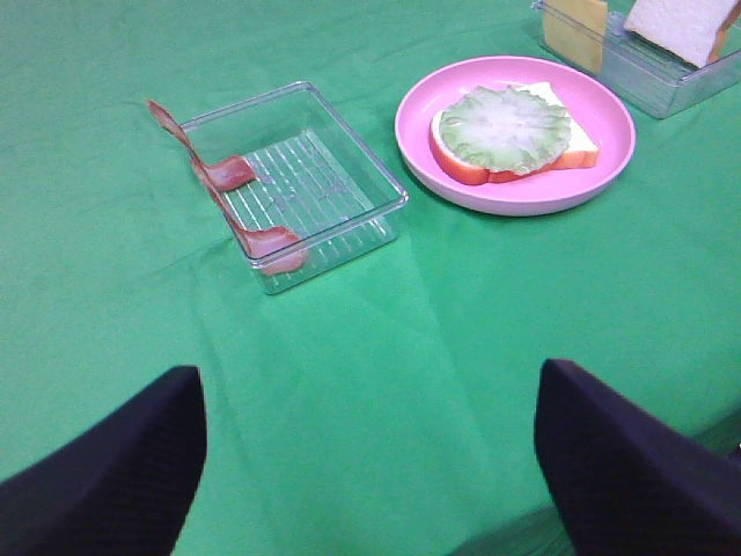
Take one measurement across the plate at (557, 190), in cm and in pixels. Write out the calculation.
Actual size ≈ 20.9 cm
Edge pixels: (394, 128), (635, 143)
Size in pixels = sqrt((635 - 394)^2 + (143 - 128)^2) = 241 px
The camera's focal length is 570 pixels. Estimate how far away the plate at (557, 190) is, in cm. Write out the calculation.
Depth = focal length * actual size / size in pixels = 570 * 20.9 / 241 = 49.4 cm
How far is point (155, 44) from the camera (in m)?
0.703
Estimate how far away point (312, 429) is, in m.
0.374
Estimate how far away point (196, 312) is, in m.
0.440
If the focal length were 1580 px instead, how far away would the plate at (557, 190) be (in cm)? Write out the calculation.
Depth = focal length * actual size / size in pixels = 1580 * 20.9 / 241 = 137.0 cm
